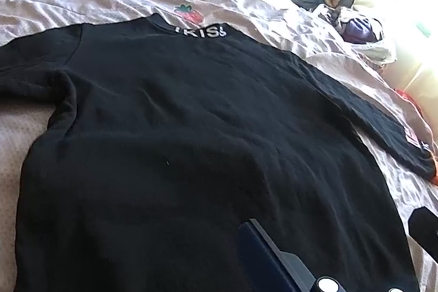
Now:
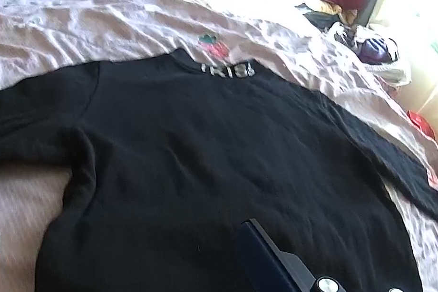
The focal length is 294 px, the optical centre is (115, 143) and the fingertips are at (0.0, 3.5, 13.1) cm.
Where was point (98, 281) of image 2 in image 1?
[75, 184]
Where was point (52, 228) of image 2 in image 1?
[36, 143]
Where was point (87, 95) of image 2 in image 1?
[70, 49]
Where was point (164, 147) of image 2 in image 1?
[137, 89]
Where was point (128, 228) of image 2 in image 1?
[103, 145]
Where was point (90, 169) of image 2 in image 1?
[72, 101]
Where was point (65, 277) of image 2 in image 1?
[46, 181]
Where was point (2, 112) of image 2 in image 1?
out of view
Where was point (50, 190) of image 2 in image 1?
[36, 122]
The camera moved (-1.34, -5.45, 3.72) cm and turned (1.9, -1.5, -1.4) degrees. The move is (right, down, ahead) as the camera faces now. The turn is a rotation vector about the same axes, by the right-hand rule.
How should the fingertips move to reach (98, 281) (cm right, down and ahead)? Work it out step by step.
In image 1: (75, 184)
Lens distortion: too large to triangulate
Depth ≈ 17.8 cm
Right of the camera ≈ -1.1 cm
Down from the camera ≈ 9.1 cm
Offset = (right, down, depth) - fingertips = (-1.1, 9.1, 17.8) - (0.0, 3.5, 13.1) = (-1.1, 5.6, 4.7) cm
Would closing now pinch that exact spot? no
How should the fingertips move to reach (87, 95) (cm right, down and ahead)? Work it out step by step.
In image 1: (70, 49)
Lens distortion: too large to triangulate
Depth ≈ 32.6 cm
Right of the camera = (x - centre x) × depth / focal length = (87 - 115) × 32.6 / 294 = -3.1 cm
Down from the camera = (y - centre y) × depth / focal length = (95 - 143) × 32.6 / 294 = -5.3 cm
Offset = (right, down, depth) - fingertips = (-3.1, -5.3, 32.6) - (0.0, 3.5, 13.1) = (-3.1, -8.8, 19.5) cm
Would closing now pinch that exact spot? no
